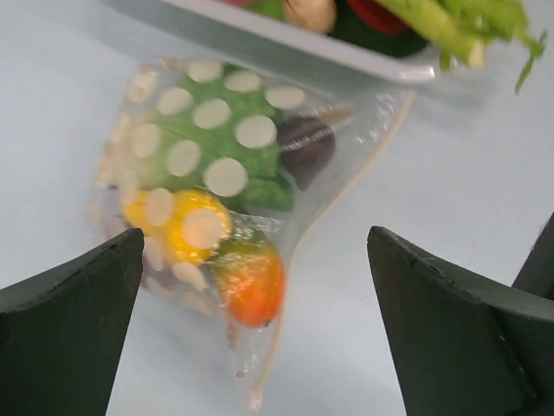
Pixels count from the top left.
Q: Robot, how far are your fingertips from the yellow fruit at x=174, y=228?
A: 148 mm
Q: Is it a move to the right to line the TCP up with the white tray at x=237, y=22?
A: no
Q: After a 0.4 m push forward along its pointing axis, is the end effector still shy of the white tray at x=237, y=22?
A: no
